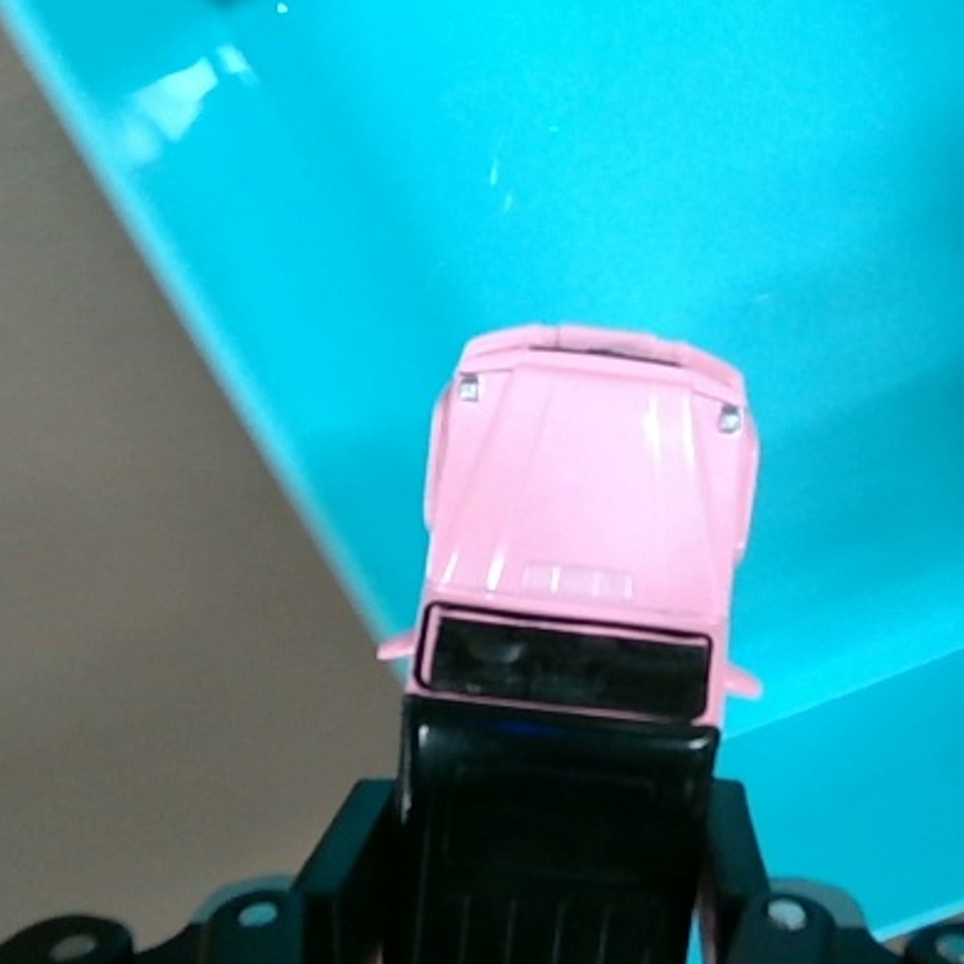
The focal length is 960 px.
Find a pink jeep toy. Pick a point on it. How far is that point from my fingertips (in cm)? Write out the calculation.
Where the fingertips would meet: pixel (551, 834), depth: about 16.4 cm
Pink jeep toy: pixel (595, 454), depth: about 13.6 cm
Ahead = object depth - fingertip depth = 13.6 - 16.4 = -2.8 cm
Right of the fingertips: about 0.8 cm
Down from the fingertips: about -6.4 cm
Total distance = sqrt(ahead^2 + right^2 + down^2) = sqrt((-2.8)^2 + 0.8^2 + (-6.4)^2) = 7.0 cm
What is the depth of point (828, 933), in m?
0.113
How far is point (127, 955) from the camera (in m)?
0.109
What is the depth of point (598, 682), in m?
0.134
